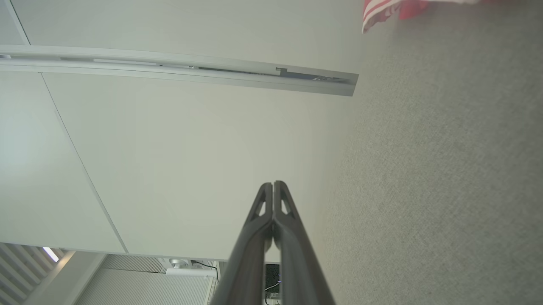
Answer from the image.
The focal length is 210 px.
- What's the camera depth reading for the spot at (x=407, y=258)? [cm] Number only.
= 19.4
- Checking: how far is the spot at (x=406, y=270) from my camera right now? [cm] Number only.
= 19.5
- Depth of the spot at (x=76, y=119) from the viewer? [cm] Number only.
= 76.3
